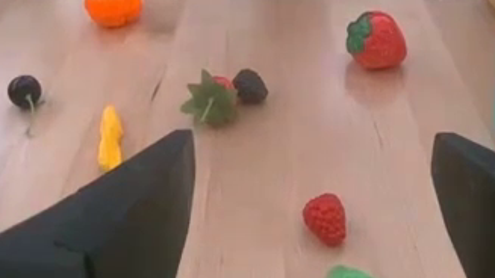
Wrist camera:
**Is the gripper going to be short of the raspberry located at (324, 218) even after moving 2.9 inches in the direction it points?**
yes

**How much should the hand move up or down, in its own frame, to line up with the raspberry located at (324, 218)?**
down 10.9 centimeters

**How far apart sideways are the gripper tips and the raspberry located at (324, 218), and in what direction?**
right 1.8 centimeters

